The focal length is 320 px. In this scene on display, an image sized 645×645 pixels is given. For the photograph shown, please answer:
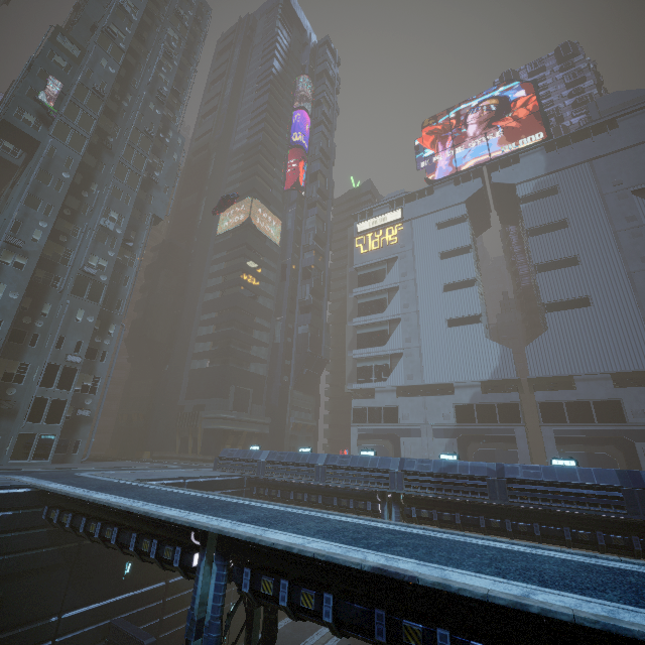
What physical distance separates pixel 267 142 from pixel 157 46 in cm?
2369

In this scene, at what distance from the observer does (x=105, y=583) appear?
1844cm

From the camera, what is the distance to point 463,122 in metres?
60.1

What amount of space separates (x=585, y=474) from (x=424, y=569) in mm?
15615

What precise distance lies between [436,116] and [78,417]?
75.8 metres

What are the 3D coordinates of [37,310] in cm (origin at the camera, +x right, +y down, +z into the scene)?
(-2665, -108, 3019)

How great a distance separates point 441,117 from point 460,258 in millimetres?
32119

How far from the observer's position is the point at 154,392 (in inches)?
1950

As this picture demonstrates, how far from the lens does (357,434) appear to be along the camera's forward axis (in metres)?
51.0

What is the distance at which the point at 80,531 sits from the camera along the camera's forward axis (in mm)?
13938

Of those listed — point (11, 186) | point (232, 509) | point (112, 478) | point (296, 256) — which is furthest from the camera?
point (296, 256)

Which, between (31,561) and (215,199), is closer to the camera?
(31,561)

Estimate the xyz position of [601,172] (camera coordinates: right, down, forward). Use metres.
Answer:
(38.61, -20.74, 44.69)

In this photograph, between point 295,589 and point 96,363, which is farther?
point 96,363

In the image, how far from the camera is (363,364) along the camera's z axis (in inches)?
2178

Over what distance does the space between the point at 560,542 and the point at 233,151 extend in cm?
7782

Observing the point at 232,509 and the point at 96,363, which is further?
the point at 96,363

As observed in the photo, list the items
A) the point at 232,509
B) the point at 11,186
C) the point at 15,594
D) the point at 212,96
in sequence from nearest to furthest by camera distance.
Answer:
1. the point at 232,509
2. the point at 15,594
3. the point at 11,186
4. the point at 212,96

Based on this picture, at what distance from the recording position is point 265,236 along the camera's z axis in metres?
60.4

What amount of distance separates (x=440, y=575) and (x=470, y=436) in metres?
41.0

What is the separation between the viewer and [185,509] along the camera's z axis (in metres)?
12.1

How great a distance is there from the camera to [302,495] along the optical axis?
83.1ft

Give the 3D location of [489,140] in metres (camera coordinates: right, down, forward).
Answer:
(28.85, -31.46, 55.78)
